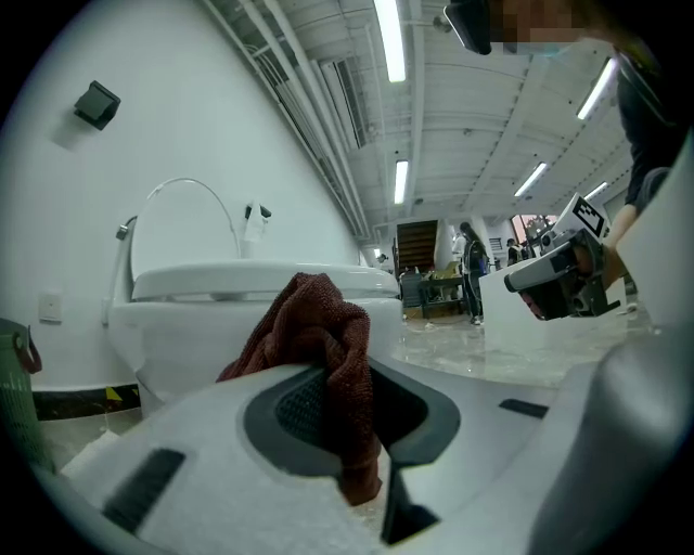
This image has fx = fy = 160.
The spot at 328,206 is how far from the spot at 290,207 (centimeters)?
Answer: 133.8 cm
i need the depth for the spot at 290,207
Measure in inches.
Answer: 61.4 in
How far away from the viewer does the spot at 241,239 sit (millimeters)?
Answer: 952 mm
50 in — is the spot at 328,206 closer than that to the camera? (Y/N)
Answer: N
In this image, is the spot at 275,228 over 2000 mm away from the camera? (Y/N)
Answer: N
